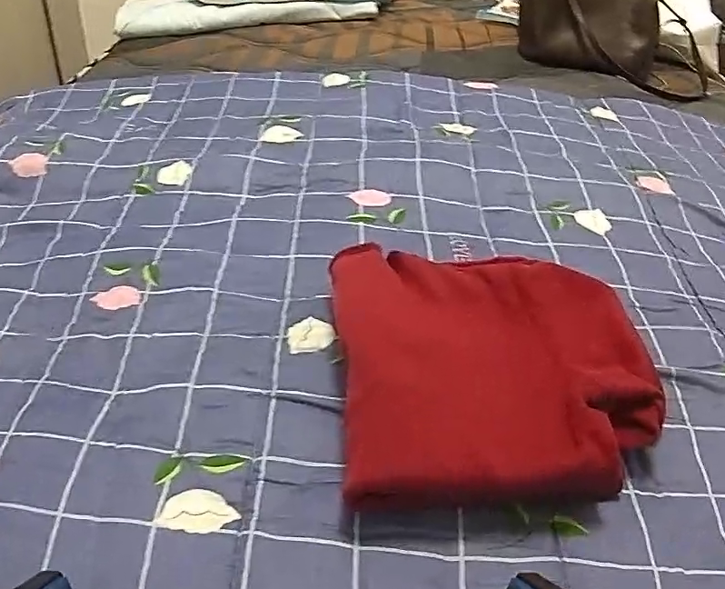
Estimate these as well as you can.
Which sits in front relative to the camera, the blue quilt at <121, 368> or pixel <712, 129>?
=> the blue quilt at <121, 368>
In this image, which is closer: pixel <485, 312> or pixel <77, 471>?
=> pixel <77, 471>
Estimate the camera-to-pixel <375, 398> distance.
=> roughly 0.469m
